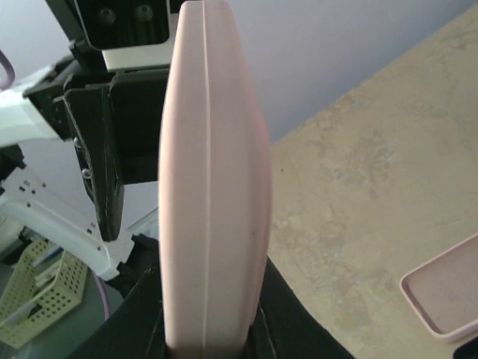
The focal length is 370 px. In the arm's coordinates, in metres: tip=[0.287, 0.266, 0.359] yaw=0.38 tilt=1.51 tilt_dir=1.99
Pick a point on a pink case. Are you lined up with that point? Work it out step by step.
Pink case: at (457, 291)
Where the gripper would land if lowered vertically: below the picture
Gap right in the picture ≈ 0.055 m
Gap up in the picture ≈ 0.173 m
Picture right, in the arm's axes = (cos(yaw), sin(yaw)) = (cos(0.38), sin(0.38)) = (0.929, 0.371)
Picture up, in the arm's axes = (-sin(yaw), cos(yaw)) = (-0.371, 0.929)
Move = gap right · picture right + gap up · picture up = 0.055 · (0.929, 0.371) + 0.173 · (-0.371, 0.929) = (-0.013, 0.181) m
New position = tip + move = (0.287, 0.266) + (-0.013, 0.181) = (0.274, 0.447) m
Distance to move = √((-0.013)² + 0.181²) = 0.181 m
Lined up (within 0.02 m)? 0.181 ≥ 0.02, so no
